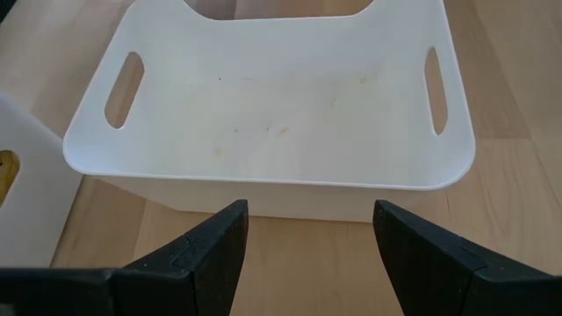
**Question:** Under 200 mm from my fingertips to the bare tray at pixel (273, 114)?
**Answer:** Yep

